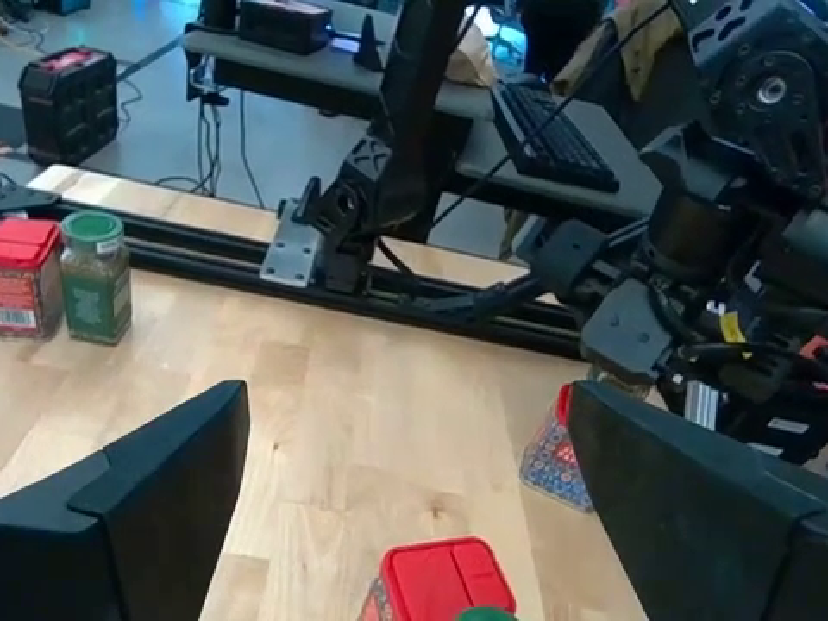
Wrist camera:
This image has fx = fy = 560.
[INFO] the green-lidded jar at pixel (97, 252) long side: 4.3 inches
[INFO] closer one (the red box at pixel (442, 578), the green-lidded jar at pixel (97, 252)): The red box
